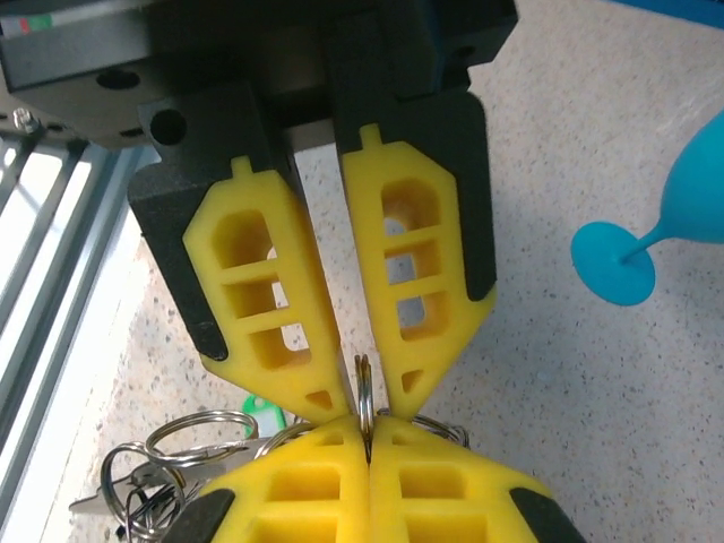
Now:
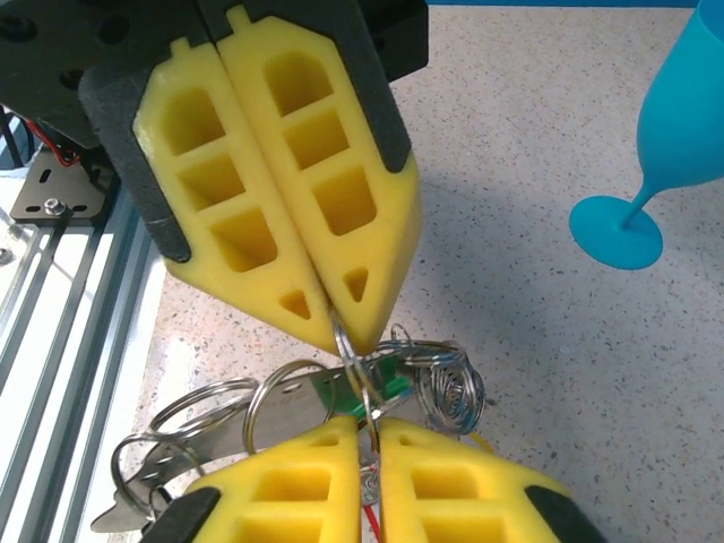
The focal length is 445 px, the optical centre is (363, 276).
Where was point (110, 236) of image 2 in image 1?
[87, 166]
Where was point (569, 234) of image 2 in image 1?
[569, 257]
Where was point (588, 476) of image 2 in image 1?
hidden
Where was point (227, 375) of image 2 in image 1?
hidden
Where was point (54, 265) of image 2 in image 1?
[19, 188]
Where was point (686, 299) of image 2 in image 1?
[663, 344]
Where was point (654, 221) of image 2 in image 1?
[652, 259]
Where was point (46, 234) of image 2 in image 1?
[12, 149]
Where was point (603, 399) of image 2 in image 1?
[567, 431]
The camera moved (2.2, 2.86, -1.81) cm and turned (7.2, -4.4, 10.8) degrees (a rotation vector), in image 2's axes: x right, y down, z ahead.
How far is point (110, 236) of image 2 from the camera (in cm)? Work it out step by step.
Match in image 1: (87, 166)
Lens distortion: small
With the camera's turn undone = (87, 166) rotated by (-7.2, 4.4, -10.8) degrees = (126, 274)
Disparity in y = 274 - 236 = 38 px
Pixels from centre = 274 - 276 = -2 px
Depth = (focal length * move down - pixels from centre * move ahead) / disparity = (445 * 2.86 - (-2) * (-1.81)) / 38 = (1272.7 - 3.62) / 38 = 1269.08 / 38 = 33.4 cm
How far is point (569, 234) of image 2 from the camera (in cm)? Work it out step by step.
Match in image 1: (569, 257)
Lens distortion: small
With the camera's turn undone = (569, 257) rotated by (-7.2, 4.4, -10.8) degrees = (609, 270)
Disparity in x = 609 - 569 = 40 px
Pixels from centre = 609 - 363 = 246 px
Depth = (focal length * move right - pixels from centre * move ahead) / disparity = (445 * 2.2 - 246 * (-1.81)) / 40 = (979 - (-445.26)) / 40 = 1424.26 / 40 = 35.6 cm
